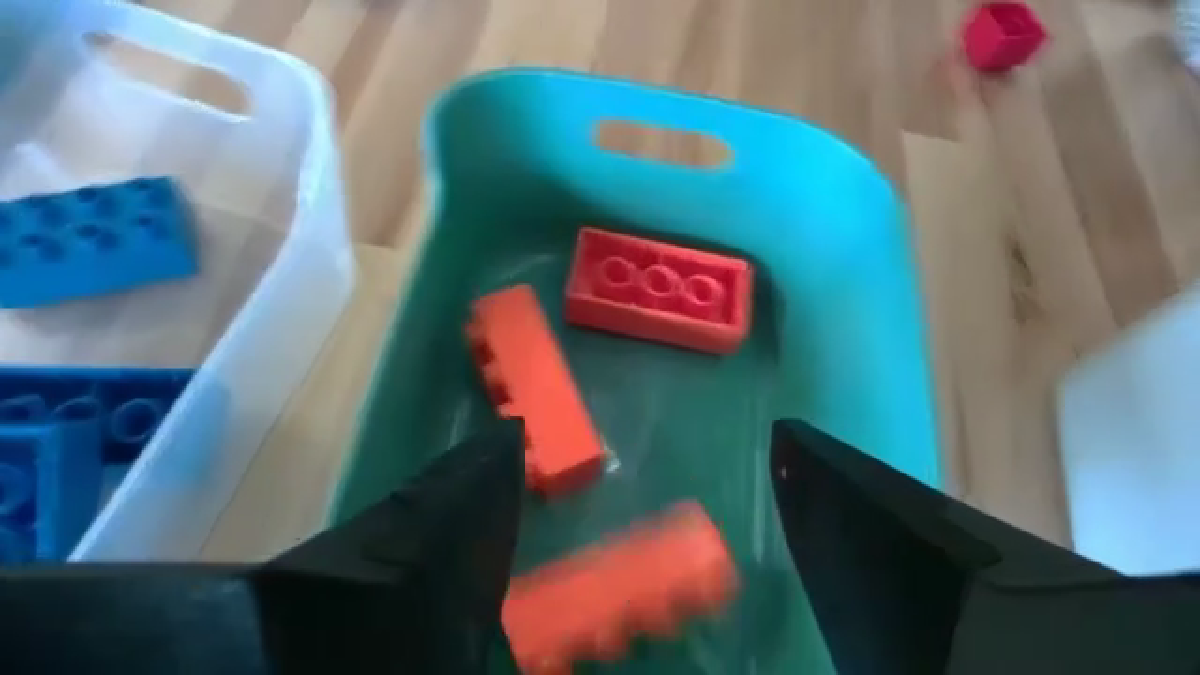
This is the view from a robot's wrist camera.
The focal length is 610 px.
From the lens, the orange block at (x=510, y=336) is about 8 inches away.
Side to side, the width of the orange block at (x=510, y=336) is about 1 inch.
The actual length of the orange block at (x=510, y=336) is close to 3 inches.
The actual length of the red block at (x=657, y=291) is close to 3 inches.
